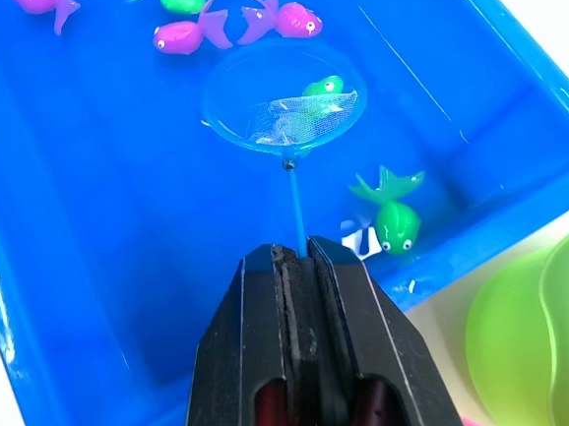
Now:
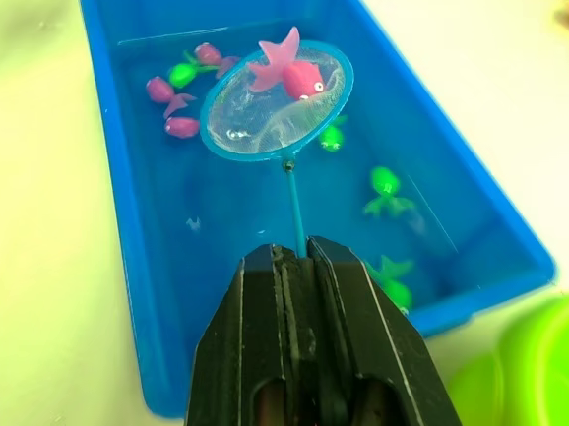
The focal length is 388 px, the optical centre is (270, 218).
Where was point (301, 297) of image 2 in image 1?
on the gripper
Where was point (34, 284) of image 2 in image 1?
out of view
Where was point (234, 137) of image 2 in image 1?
moved
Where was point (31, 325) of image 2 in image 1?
out of view
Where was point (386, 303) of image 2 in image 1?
on the gripper
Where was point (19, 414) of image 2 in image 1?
out of view
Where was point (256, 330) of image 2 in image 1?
on the gripper
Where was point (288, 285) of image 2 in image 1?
on the gripper
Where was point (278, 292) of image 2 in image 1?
on the gripper
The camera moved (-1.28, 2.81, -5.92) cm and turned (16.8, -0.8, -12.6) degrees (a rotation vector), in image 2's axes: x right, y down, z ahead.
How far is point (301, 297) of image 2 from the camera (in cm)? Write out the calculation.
In image 1: it moves with the camera, so can't triangulate
Estimated depth ≈ 7.0 cm
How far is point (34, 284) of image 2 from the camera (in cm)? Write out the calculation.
In image 1: out of view, so can't triangulate
Estimated depth ≈ 22.0 cm
